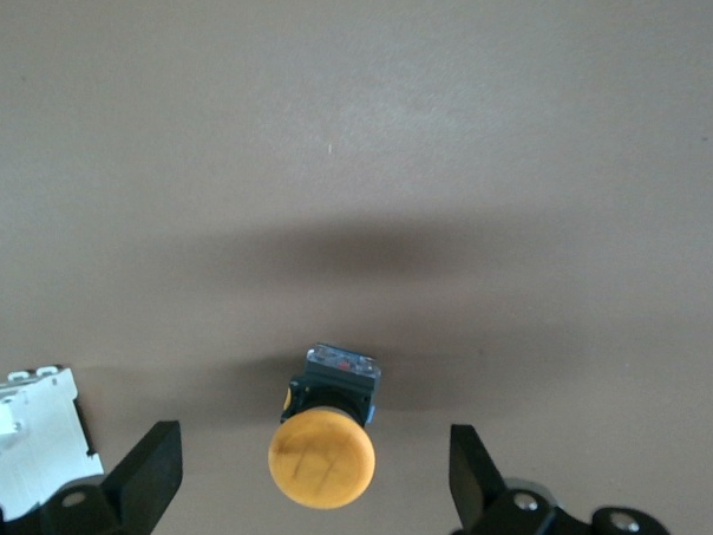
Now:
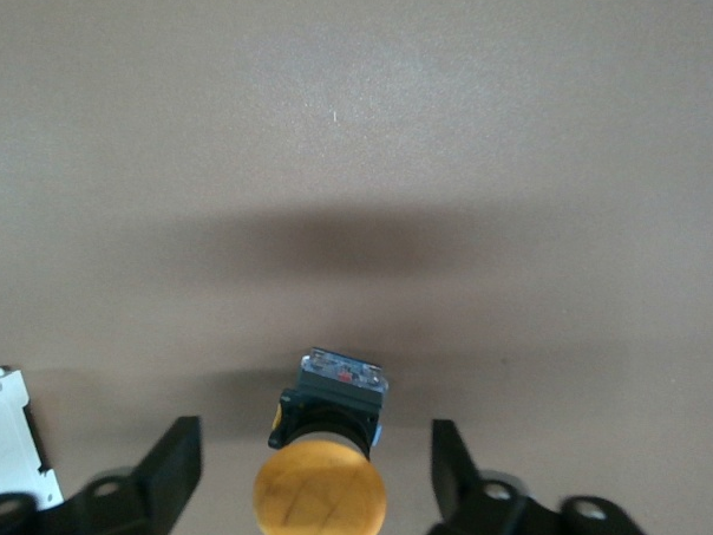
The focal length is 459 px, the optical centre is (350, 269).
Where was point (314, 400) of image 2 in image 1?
[318, 385]
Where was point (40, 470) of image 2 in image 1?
[88, 453]
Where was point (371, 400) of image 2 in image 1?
[366, 384]
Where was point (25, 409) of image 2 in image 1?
[75, 401]
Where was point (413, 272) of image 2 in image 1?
[400, 276]
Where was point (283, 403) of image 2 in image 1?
[292, 387]
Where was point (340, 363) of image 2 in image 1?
[340, 355]
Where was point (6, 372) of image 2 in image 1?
[59, 370]
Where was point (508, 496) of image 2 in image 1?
on the gripper
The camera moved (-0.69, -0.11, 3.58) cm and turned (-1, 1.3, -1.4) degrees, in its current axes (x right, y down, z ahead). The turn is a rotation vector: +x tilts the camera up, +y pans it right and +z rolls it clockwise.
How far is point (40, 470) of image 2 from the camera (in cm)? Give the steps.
In image 1: (88, 453)
Lens distortion: small
Corrected for the turn = (88, 453) rotated by (1, -1.3, 1.4) degrees = (71, 440)
Parallax in x = 71 - 40 = 31 px
Pixels from centre = 71 - 350 = -279 px
Depth = (focal length × move right - pixels from centre × move ahead) / parallax = (459 × (-0.69) - (-279) × 3.58) / 31 = (-316.71 - (-998.82)) / 31 = 682.11 / 31 = 22.0 cm
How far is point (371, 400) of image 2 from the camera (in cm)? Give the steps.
In image 1: (366, 384)
Lens distortion: small
Corrected for the turn = (366, 384) rotated by (1, -1.3, 1.4) degrees = (353, 376)
Parallax in y = 376 - 400 = -24 px
Pixels from centre = 376 - 269 = 107 px
Depth = (focal length × move down - pixels from centre × move ahead) / parallax = (459 × (-0.11) - 107 × 3.58) / (-24) = (-50.49 - 383.06) / (-24) = -433.55 / (-24) = 18.1 cm
